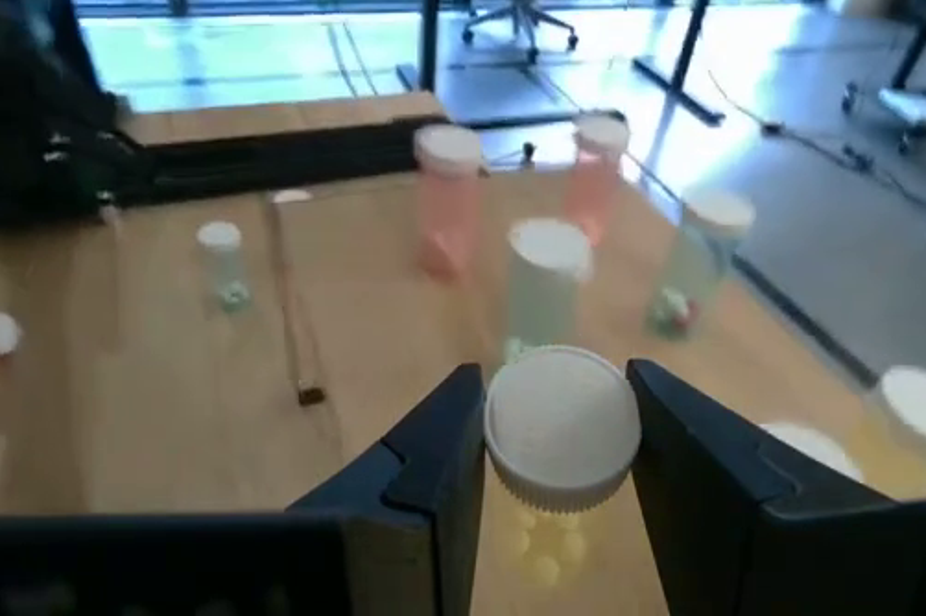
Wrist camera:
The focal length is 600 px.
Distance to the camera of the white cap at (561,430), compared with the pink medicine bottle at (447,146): closer.
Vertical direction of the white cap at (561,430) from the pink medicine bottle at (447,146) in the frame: down
